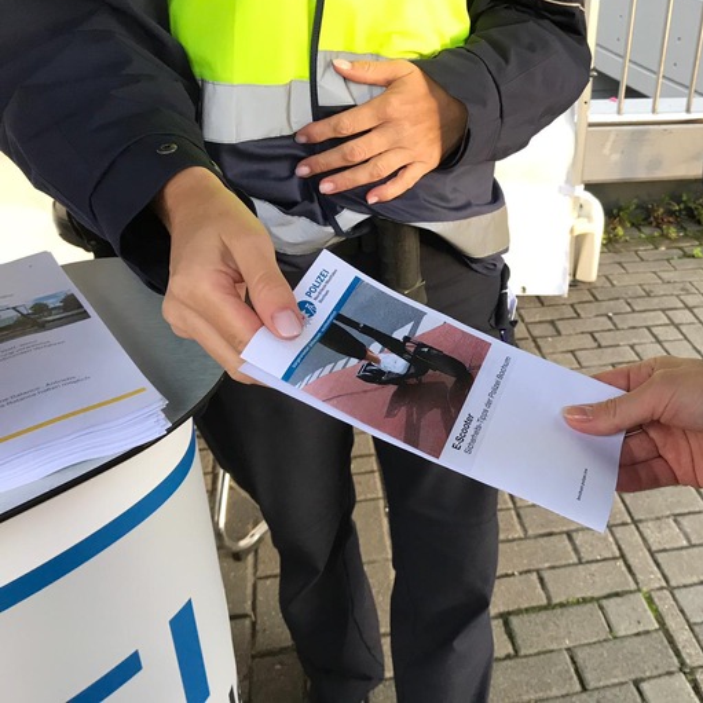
(1) how far the spot at pixel [304, 234] from the paving stone @ [623, 659]
Solution: Somewhere around 1.08m.
(2) how far the spot at pixel [465, 402] from the spot at pixel [384, 85]
Solution: Somewhere around 0.39m.
(3) Is the paving stone @ [623, 659] at a shallower depth than the spot at pixel [304, 234]?
Solution: No
(4) What's the range from the camera to the spot at pixel [465, 402]?
Solution: About 1.24m from the camera.
(5) Along the viewing direction, how far away is the spot at pixel [384, 85]?
Solution: About 1.33m from the camera.
